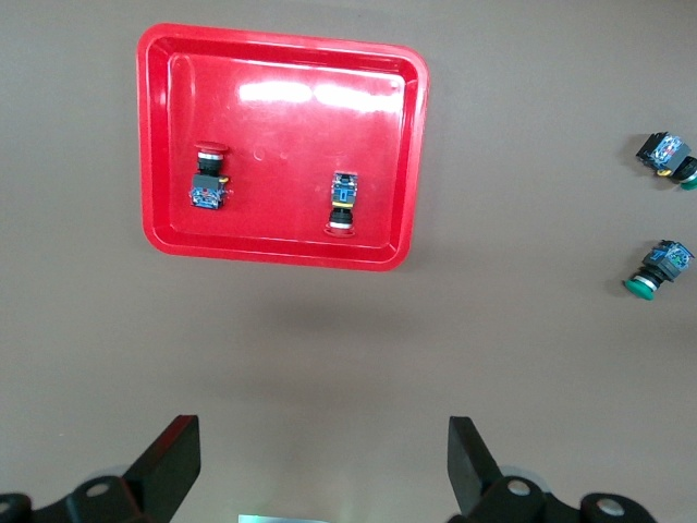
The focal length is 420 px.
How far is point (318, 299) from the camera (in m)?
0.574
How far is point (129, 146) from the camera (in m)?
0.520
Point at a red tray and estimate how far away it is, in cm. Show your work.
Location: (284, 143)
Edges: (139, 136), (420, 162)
Apparent size = sqrt((420 - 139)^2 + (162 - 136)^2) = 282 px
Physical size: about 33.2 cm
Depth = focal length * physical size / apparent size = 420 * 33.2 / 282 = 49.4 cm
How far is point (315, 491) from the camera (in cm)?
65.3
